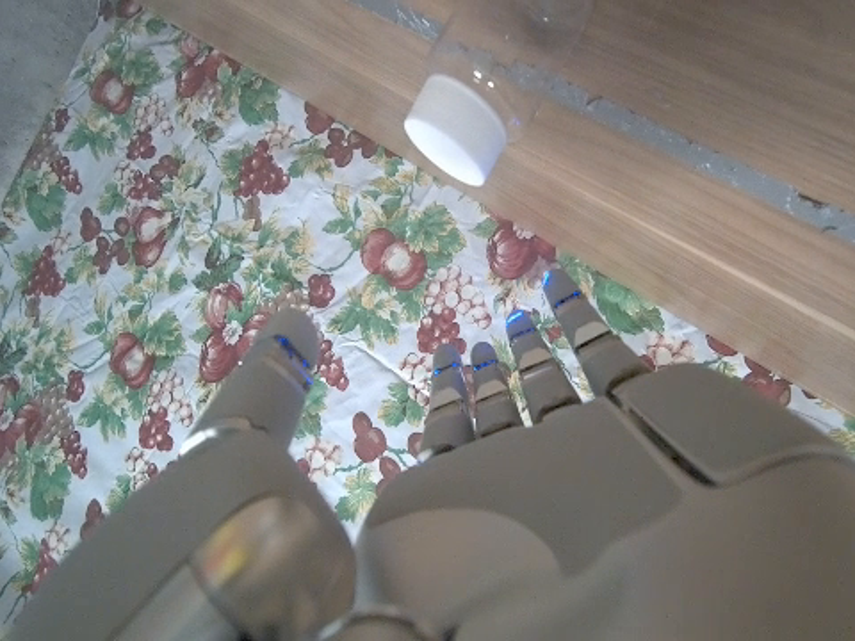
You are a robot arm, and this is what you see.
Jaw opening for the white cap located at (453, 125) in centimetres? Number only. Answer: 3.5
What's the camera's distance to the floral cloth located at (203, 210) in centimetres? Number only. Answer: 58.5
